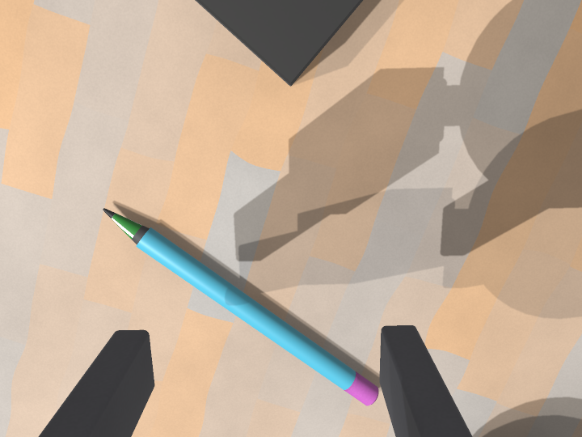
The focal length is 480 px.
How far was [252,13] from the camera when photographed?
14.5cm

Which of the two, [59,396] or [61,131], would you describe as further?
[59,396]

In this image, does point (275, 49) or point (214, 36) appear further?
point (214, 36)

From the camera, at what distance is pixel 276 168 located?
19.5 centimetres

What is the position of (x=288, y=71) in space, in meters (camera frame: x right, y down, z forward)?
(-0.001, -0.046, 0.149)

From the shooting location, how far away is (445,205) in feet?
0.66

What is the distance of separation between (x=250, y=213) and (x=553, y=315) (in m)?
0.14

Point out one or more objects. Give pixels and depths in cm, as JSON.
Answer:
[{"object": "pen", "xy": [246, 308], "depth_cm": 20.1}]

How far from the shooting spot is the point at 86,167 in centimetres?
19.4

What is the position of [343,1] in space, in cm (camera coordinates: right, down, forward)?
(1.6, -6.6, 14.4)

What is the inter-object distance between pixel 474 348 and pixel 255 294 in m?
0.10

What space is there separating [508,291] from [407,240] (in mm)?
52

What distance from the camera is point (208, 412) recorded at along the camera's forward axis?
22.5 centimetres

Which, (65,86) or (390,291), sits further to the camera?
(390,291)

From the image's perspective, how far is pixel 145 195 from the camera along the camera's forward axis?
19.8cm

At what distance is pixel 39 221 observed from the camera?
0.20 m

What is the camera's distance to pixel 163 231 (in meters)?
0.20

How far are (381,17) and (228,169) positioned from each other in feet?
0.27
